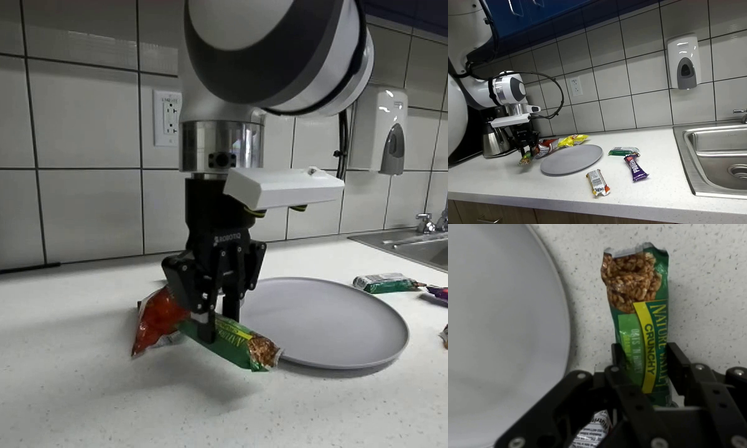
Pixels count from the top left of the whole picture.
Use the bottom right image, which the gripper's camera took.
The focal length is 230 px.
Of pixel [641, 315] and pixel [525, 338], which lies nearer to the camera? pixel [641, 315]
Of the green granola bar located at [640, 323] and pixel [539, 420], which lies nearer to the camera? pixel [539, 420]
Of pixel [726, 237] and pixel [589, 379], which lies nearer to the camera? pixel [589, 379]
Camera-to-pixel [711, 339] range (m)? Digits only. 0.221
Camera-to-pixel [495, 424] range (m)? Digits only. 0.236
